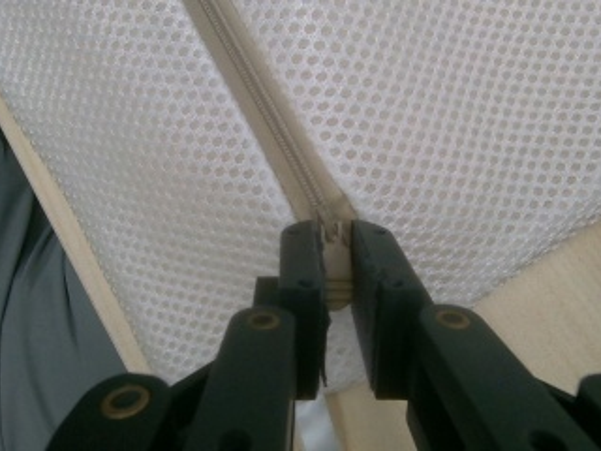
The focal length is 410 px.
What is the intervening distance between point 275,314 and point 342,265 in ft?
0.113

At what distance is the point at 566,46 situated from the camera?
12.1 centimetres

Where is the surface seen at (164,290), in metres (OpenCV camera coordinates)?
(-0.040, 0.019, 0.120)

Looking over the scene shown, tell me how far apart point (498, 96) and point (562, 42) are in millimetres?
26

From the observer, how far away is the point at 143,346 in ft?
0.414

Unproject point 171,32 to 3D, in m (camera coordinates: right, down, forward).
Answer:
(-0.036, -0.054, 0.114)

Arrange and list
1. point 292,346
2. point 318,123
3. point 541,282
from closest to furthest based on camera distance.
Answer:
point 292,346 < point 318,123 < point 541,282

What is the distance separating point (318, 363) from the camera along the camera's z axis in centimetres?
7.7

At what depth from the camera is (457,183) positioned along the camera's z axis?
4.58 inches

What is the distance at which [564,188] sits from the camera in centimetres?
12.0

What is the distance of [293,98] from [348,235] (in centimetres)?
4.1

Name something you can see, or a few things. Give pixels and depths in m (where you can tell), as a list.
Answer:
- zipper (333, 247): 0.105 m
- mesh (461, 121)

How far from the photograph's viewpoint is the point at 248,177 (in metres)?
0.106

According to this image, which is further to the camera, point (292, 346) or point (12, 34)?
point (12, 34)

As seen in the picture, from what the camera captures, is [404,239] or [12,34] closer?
[404,239]

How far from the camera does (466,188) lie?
0.117 m

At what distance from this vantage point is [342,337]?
110 millimetres

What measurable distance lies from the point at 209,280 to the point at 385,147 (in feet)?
0.203
